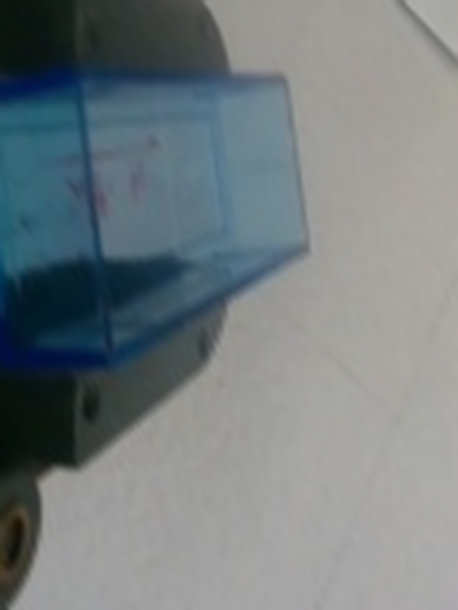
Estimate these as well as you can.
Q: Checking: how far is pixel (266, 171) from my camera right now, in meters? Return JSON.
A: {"estimate_m": 0.127}
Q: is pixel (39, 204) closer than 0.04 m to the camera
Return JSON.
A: {"estimate": false}
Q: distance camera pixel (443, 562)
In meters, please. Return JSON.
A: {"estimate_m": 0.277}
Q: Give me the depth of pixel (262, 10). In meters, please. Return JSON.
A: {"estimate_m": 0.238}
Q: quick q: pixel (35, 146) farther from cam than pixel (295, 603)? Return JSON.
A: {"estimate": false}
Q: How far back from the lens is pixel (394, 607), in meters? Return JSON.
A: {"estimate_m": 0.265}
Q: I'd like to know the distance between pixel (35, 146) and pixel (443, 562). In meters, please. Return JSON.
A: {"estimate_m": 0.231}
